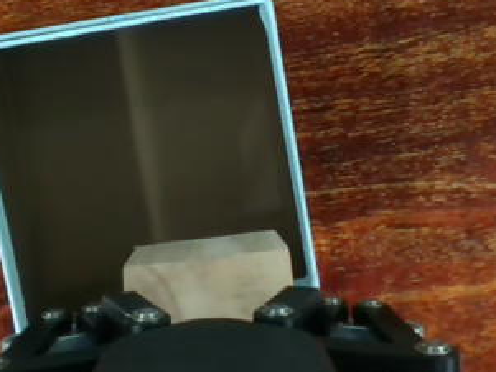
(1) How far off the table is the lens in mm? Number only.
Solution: 428
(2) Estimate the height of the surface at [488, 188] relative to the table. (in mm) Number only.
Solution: 0
